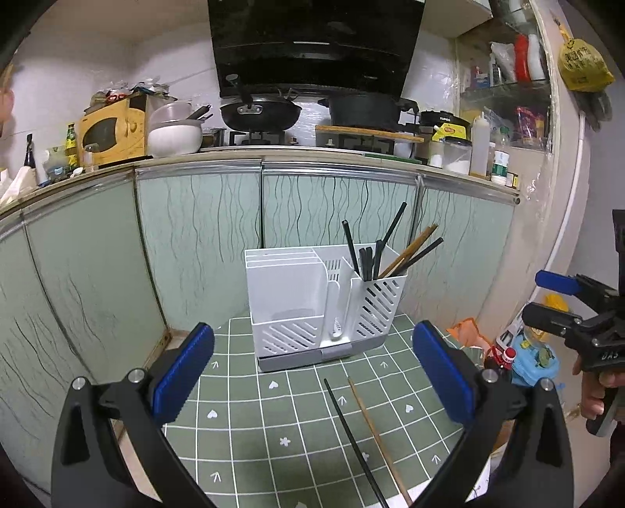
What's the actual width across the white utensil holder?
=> 16.5 cm.
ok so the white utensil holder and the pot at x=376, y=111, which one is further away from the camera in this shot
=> The pot.
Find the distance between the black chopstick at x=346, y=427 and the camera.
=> 27.4 cm.
